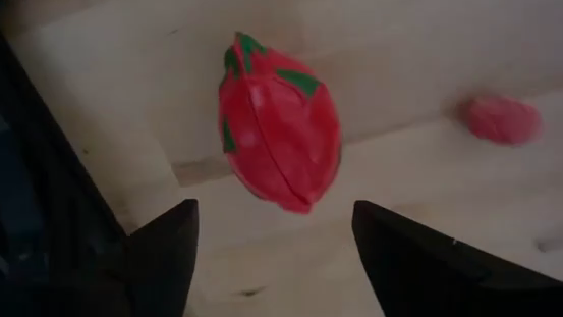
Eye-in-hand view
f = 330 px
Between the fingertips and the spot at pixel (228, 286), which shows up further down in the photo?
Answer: The spot at pixel (228, 286)
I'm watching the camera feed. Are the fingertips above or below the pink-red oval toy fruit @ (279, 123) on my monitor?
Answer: Below
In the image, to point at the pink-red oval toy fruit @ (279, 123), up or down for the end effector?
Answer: Up
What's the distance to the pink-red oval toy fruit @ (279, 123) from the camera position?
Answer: About 10.8 centimeters
